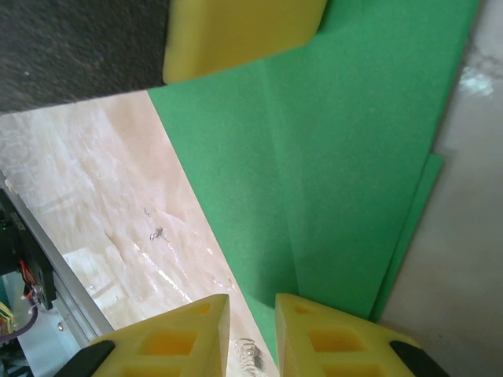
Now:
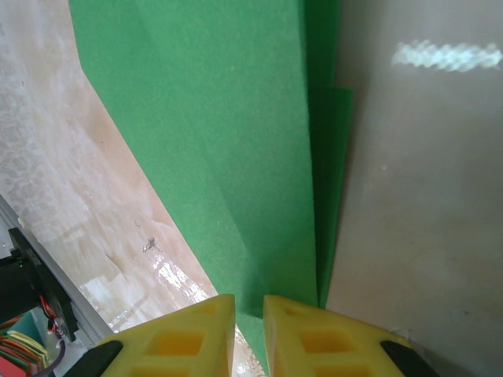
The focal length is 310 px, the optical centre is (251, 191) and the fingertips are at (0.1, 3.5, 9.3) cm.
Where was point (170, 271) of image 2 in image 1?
[174, 261]
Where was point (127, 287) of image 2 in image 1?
[123, 267]
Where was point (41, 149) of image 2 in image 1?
[50, 121]
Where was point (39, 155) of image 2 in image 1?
[47, 125]
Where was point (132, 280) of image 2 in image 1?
[130, 261]
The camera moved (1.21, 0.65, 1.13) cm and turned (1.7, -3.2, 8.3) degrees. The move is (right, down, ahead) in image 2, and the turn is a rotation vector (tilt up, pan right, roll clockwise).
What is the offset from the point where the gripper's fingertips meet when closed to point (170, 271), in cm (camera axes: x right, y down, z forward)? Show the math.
In image 1: (174, 261)
Lens distortion: small
Without the rotation = (174, 261) rotated by (-1.7, 3.2, -8.3) degrees = (203, 279)
Disparity in x = 203 - 170 = 33 px
Pixels from centre = 203 - 251 = -48 px
Depth = (focal length * move right - pixels from centre * move ahead) / disparity = (310 * 1.21 - (-48) * 1.13) / 33 = (375.1 - (-54.24)) / 33 = 429.34 / 33 = 13.0 cm
Right of the camera = (x - centre x) * depth / focal length = (170 - 251) * 13.0 / 310 = -3.4 cm
Down from the camera = (y - centre y) * depth / focal length = (271 - 191) * 13.0 / 310 = 3.4 cm
Offset = (right, down, depth) - fingertips = (-3.4, 3.4, 13.0) - (0.1, 3.5, 9.3) = (-3.5, -0.1, 3.7) cm
Would closing now pinch that exact spot? no
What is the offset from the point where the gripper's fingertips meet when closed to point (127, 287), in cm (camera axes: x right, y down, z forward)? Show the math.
In image 1: (123, 267)
Lens distortion: small
Without the rotation = (123, 267) rotated by (-1.7, 3.2, -8.3) degrees = (154, 291)
Disparity in x = 154 - 127 = 27 px
Pixels from centre = 154 - 251 = -97 px
Depth = (focal length * move right - pixels from centre * move ahead) / disparity = (310 * 1.21 - (-97) * 1.13) / 27 = (375.1 - (-109.61)) / 27 = 484.71 / 27 = 18.0 cm
Right of the camera = (x - centre x) * depth / focal length = (127 - 251) * 18.0 / 310 = -7.2 cm
Down from the camera = (y - centre y) * depth / focal length = (287 - 191) * 18.0 / 310 = 5.6 cm
Offset = (right, down, depth) - fingertips = (-7.2, 5.6, 18.0) - (0.1, 3.5, 9.3) = (-7.3, 2.1, 8.7) cm
Would closing now pinch that exact spot? no
